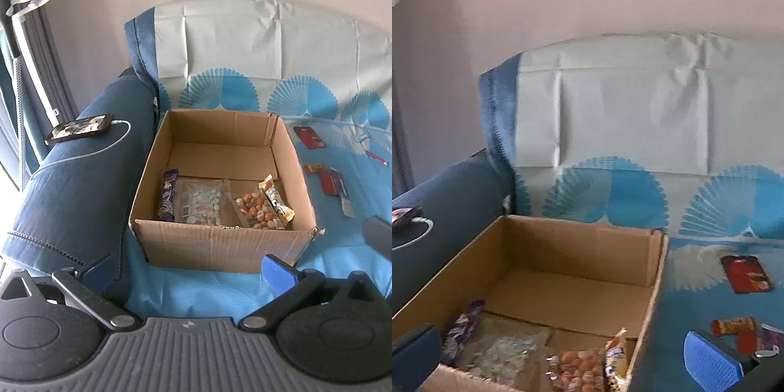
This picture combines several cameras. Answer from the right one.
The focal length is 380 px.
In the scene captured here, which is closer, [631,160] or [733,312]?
[733,312]

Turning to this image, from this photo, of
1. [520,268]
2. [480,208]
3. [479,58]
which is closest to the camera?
[520,268]

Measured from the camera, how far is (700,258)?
0.727 metres

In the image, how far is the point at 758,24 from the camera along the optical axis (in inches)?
31.12

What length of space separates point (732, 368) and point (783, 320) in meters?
0.547

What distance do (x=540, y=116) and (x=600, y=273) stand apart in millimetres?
378

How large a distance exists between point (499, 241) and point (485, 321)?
0.152 m

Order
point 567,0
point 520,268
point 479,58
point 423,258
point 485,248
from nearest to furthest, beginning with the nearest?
1. point 423,258
2. point 485,248
3. point 520,268
4. point 567,0
5. point 479,58

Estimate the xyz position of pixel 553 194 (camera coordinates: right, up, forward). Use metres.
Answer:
(-0.076, 0.003, 0.844)

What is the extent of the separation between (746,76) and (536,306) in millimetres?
600

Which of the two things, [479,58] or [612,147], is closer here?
[612,147]

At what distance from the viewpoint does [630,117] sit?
2.579 ft

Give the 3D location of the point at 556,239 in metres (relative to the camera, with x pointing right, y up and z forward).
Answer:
(-0.052, -0.072, 0.636)

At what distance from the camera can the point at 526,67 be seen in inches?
32.63

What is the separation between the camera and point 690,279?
2.187 ft

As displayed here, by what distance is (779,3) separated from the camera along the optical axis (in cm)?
75.6

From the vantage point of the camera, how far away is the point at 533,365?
1.470ft

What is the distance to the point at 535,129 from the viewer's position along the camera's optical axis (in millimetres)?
829

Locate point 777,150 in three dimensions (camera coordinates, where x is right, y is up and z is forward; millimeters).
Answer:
(387, 100, 720)

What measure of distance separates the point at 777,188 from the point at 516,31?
2.441ft

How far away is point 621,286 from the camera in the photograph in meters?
0.619

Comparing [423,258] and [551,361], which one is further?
[423,258]

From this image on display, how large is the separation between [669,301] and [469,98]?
2.613 feet
